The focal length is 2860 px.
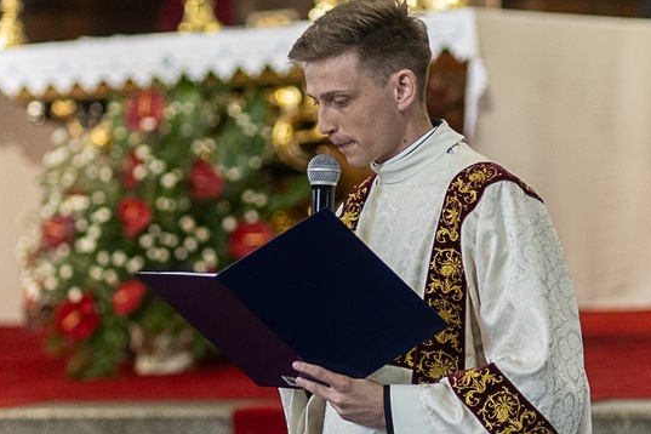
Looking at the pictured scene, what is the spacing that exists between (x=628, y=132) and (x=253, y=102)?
3.78 feet

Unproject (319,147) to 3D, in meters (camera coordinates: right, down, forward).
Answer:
(-0.02, -0.23, 9.49)

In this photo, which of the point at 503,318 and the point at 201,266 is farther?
the point at 201,266

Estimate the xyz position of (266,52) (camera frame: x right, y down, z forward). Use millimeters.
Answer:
(-186, -513, 8936)

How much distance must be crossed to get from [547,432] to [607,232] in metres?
4.74

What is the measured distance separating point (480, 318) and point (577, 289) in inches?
180

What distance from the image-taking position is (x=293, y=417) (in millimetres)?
4236

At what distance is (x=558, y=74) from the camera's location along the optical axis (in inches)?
326

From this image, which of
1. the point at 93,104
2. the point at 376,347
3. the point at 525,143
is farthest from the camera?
the point at 93,104

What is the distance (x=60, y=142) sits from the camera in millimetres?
9213

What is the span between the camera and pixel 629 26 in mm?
8573

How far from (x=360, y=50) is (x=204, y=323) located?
1.57ft

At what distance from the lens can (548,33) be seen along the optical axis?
8.27m

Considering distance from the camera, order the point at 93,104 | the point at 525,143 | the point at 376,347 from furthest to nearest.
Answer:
the point at 93,104
the point at 525,143
the point at 376,347

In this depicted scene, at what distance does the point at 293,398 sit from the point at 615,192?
431cm

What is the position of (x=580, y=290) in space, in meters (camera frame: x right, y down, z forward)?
(0.74, 0.21, 8.33)

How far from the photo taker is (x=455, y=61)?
8.30 metres

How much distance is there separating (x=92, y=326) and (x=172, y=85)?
1.04 metres

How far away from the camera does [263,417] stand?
7.00 metres

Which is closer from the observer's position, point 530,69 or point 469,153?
point 469,153

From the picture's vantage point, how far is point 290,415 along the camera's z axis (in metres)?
4.23

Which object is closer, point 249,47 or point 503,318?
point 503,318

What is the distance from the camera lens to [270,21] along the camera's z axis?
16.1 metres
